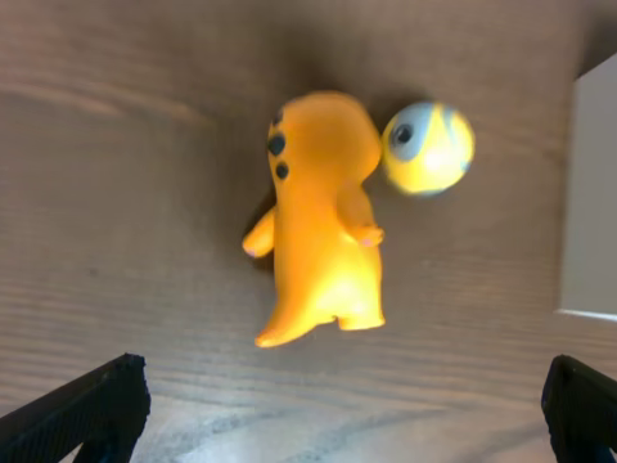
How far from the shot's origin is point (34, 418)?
0.068m

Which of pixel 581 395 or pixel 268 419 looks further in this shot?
pixel 268 419

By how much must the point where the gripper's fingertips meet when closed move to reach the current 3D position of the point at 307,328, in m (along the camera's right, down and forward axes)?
(-0.006, 0.017, 0.126)

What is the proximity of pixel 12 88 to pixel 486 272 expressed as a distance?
1.103 feet

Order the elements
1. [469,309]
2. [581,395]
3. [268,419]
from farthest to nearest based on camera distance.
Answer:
[469,309]
[268,419]
[581,395]

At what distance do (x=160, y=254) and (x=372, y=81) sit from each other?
18.8 cm

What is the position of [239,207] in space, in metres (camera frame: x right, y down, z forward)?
(-0.045, -0.016, 0.279)

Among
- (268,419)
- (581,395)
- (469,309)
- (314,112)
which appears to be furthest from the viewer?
(469,309)

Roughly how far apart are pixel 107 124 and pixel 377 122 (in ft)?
0.589

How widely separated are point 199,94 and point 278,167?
9.6 centimetres

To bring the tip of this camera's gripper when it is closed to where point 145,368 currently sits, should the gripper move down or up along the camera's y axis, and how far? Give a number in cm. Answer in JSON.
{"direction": "down", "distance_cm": 5.0}

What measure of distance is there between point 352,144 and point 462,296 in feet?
0.452

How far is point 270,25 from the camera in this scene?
11.69 inches

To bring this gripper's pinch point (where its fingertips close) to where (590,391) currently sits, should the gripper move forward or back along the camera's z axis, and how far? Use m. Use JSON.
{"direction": "back", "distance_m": 0.017}

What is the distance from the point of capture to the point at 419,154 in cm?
24.0

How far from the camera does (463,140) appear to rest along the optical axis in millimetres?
242

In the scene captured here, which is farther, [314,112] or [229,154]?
[229,154]

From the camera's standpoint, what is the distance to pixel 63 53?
0.281m

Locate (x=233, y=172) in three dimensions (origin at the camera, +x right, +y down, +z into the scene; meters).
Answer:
(-0.049, -0.039, 0.282)

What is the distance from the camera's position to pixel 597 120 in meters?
0.284

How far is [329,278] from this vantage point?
21.7 centimetres

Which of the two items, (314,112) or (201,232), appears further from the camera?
(201,232)

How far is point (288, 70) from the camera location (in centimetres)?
29.4

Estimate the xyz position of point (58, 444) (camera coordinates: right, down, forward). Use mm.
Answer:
(-41, 35, 72)

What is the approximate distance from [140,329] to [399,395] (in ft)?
0.561

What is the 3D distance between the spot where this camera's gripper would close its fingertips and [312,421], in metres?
0.194

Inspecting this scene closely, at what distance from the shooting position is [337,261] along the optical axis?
0.217 m
